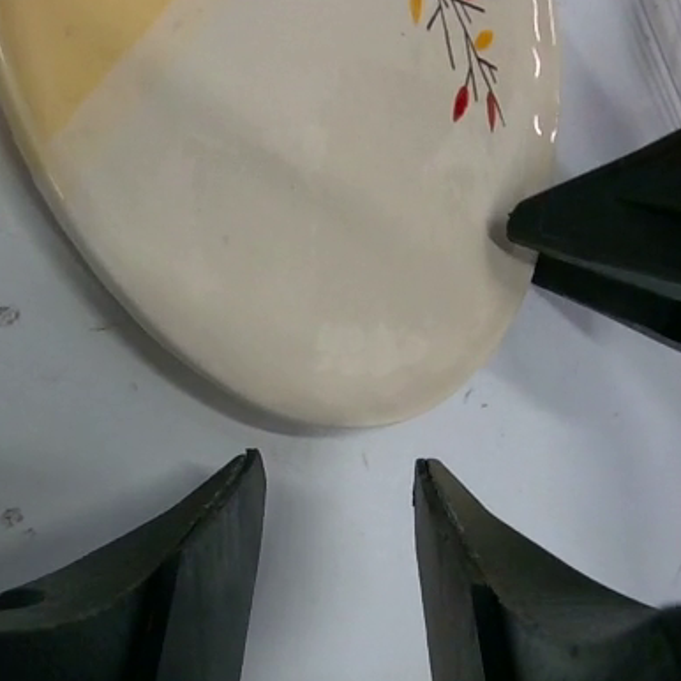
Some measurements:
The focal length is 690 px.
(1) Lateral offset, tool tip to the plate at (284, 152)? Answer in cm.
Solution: Left 1.5 cm.
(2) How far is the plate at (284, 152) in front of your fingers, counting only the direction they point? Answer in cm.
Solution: 7.5 cm.
